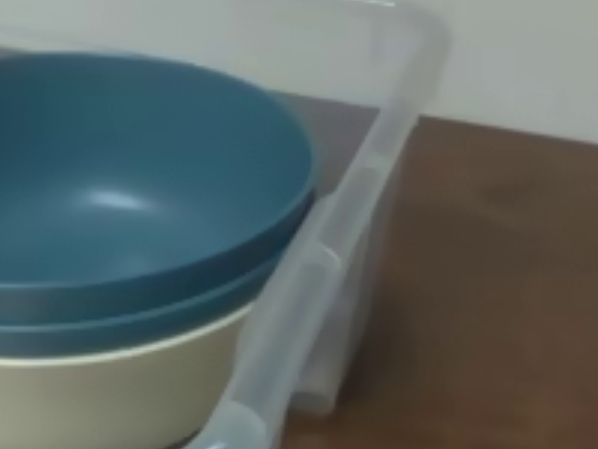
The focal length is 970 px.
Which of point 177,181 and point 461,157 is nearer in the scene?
point 177,181

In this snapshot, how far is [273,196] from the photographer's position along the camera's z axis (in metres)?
0.346

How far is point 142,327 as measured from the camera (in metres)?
0.265

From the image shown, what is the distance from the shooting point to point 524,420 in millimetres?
374

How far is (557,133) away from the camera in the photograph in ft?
1.978

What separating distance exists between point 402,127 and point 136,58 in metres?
0.146

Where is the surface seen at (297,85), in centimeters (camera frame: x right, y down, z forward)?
(0.1, -5.5, 38.7)

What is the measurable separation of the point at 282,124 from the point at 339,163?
2.4cm

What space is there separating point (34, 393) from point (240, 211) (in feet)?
0.401

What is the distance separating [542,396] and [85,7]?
0.793ft

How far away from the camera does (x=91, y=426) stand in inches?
10.88

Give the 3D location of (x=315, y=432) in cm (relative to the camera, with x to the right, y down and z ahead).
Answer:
(0.7, 7.8, 36.7)

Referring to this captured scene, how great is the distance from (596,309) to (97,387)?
0.262 meters

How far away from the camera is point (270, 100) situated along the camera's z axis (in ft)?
1.175

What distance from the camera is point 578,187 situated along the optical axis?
1.819 ft

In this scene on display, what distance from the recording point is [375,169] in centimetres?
24.7

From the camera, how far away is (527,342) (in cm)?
41.8

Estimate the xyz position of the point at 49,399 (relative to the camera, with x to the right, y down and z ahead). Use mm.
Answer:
(-65, 47, 267)

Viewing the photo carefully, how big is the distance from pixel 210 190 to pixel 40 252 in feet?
0.231
